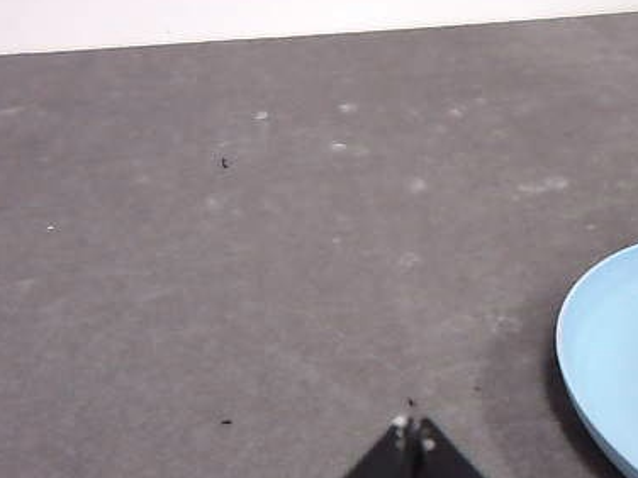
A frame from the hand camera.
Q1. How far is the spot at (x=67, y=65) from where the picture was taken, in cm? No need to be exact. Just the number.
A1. 70

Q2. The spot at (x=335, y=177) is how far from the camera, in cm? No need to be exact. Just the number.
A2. 49

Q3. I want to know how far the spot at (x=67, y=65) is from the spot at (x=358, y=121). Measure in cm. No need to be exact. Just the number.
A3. 28

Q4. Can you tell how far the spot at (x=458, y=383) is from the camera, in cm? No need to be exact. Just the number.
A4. 31

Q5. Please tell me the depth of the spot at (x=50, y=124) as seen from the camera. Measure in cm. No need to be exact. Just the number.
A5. 58

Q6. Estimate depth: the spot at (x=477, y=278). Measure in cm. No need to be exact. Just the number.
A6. 38

